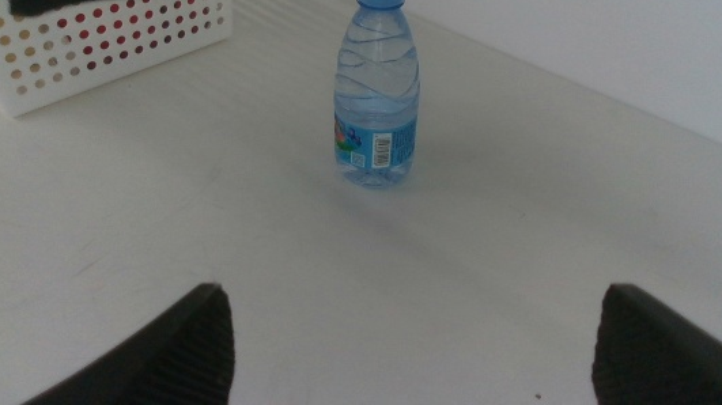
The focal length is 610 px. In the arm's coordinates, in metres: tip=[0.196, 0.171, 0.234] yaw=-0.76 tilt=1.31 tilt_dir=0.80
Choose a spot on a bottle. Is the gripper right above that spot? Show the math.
Bottle: pixel (378, 87)
Where the gripper would land: below the image
Offset right in the image ≈ -0.007 m
Offset up in the image ≈ 0.298 m
Image right, in the arm's axes = (cos(yaw), sin(yaw)) = (cos(-0.76), sin(-0.76)) = (0.725, -0.689)
Image up, in the arm's axes = (-sin(yaw), cos(yaw)) = (0.689, 0.725)
Move = offset right · image right + offset up · image up = -0.007 · (0.725, -0.689) + 0.298 · (0.689, 0.725) = (0.200, 0.221) m
Goal = tip + move = (0.196, 0.171) + (0.200, 0.221) = (0.396, 0.392) m
Distance to move = √(0.200² + 0.221²) = 0.298 m
Lined up (within 0.02 m)? 0.298 ≥ 0.02, so no
